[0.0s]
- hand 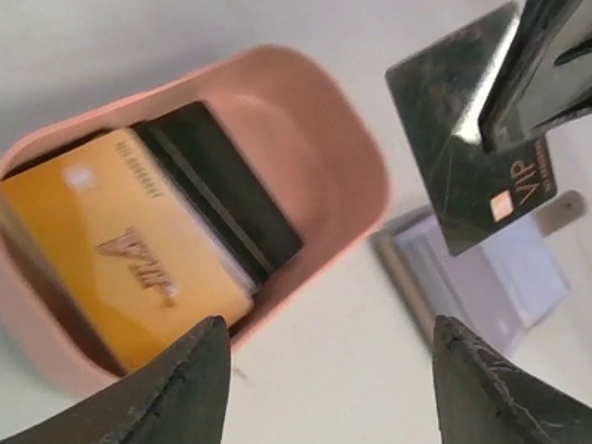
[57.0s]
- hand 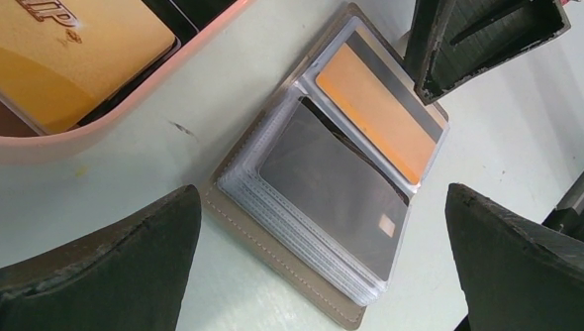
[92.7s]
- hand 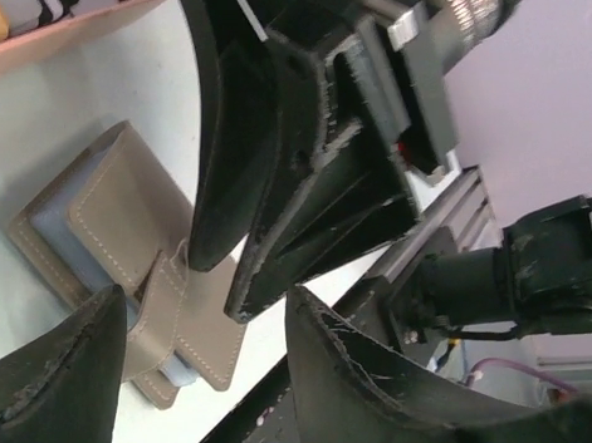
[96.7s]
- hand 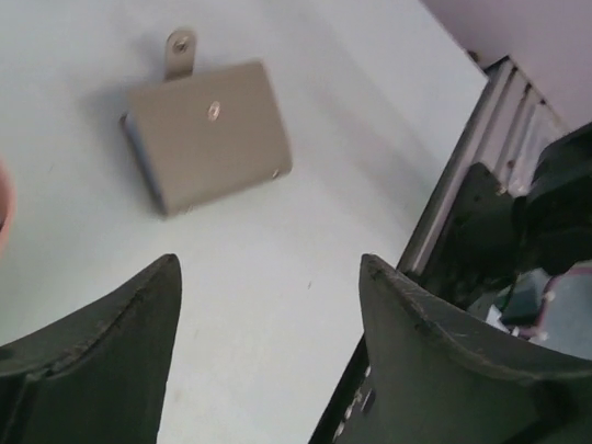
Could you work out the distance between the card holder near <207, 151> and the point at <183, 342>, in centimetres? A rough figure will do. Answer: Straight line: 12 cm.
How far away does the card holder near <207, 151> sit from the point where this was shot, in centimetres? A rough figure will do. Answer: 29 cm or so.
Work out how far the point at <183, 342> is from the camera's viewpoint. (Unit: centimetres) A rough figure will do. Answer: I'd estimate 28 cm.
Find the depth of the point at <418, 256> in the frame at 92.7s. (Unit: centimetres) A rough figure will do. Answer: 50 cm or so.
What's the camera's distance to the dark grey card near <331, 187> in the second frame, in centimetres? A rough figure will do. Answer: Roughly 20 cm.
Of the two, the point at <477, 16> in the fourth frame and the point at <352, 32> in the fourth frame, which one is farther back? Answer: Looks like the point at <477, 16> in the fourth frame.
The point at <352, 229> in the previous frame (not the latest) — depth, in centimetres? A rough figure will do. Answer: That's 21 cm.
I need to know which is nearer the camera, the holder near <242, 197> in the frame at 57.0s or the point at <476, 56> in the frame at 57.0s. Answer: Pretty sure it's the holder near <242, 197> in the frame at 57.0s.
